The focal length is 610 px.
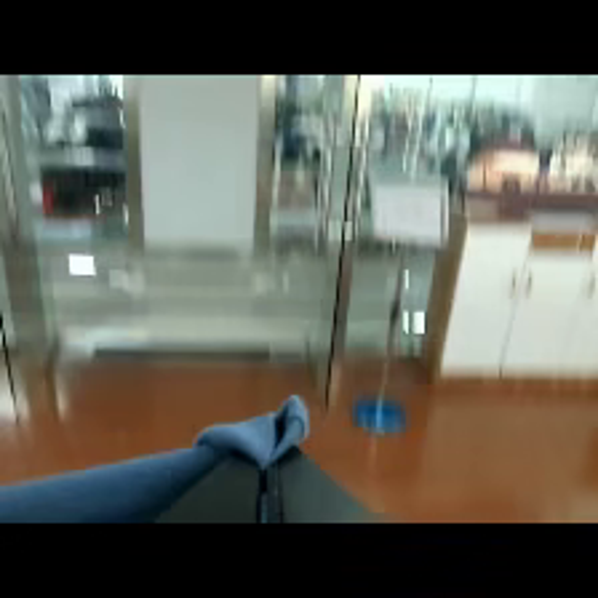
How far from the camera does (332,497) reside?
145mm
